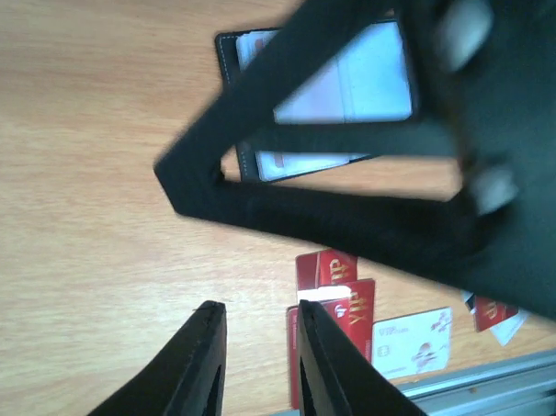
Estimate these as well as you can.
Is it false that the white credit card seen at column 412, row 342 sits right of the photo's centre? Return JSON. Answer: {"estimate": "no"}
Hand placement for shoving the white credit card seen at column 412, row 342 away from the gripper: right or left side of it, from the camera's view? Return JSON. Answer: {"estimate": "left"}
